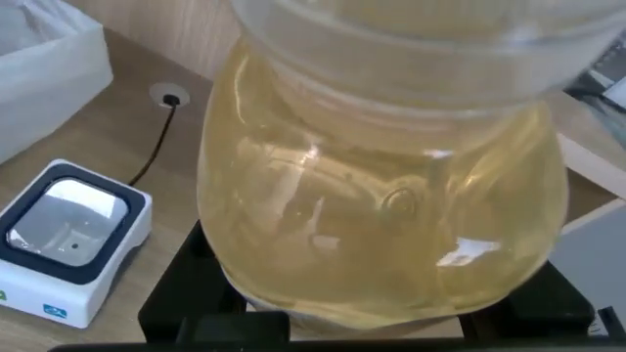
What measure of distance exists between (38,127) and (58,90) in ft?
0.159

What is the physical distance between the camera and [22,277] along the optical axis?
23.2 centimetres

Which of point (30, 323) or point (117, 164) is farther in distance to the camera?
point (117, 164)

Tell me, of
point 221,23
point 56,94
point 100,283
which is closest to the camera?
point 100,283

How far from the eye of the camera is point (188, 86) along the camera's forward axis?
1.711 feet

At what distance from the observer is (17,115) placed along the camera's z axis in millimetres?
312

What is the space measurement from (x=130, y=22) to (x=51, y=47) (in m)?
0.227

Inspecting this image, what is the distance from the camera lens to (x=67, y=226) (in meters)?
0.261

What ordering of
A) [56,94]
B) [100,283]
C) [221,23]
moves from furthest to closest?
[221,23]
[56,94]
[100,283]

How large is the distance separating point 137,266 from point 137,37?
15.14 inches

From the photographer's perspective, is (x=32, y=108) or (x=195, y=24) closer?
(x=32, y=108)

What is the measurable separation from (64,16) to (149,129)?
6.01 inches

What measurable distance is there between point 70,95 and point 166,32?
0.653ft

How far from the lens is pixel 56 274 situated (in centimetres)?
24.0

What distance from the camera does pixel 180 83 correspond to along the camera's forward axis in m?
0.518

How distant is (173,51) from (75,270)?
1.277 feet

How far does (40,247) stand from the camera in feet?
0.805

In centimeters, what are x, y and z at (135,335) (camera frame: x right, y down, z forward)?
(-16.4, 15.1, 28.6)

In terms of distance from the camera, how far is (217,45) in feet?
1.625

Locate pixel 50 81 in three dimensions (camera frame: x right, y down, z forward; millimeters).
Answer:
(-273, -94, 324)

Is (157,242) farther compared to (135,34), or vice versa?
(135,34)

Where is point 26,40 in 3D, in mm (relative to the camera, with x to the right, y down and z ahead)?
(-331, -152, 360)

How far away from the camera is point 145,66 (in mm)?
506
